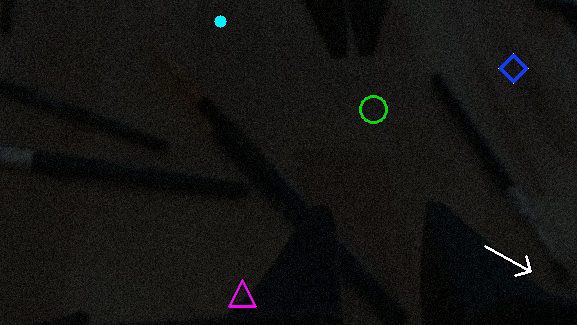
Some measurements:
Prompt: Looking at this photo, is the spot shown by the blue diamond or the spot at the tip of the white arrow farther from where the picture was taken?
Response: The spot shown by the blue diamond

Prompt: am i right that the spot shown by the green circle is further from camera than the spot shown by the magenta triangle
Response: Yes

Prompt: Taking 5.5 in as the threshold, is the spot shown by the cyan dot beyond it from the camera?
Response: Yes

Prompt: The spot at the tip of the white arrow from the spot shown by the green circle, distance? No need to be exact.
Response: 4 in

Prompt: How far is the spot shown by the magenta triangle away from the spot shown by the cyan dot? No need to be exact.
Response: 6 in

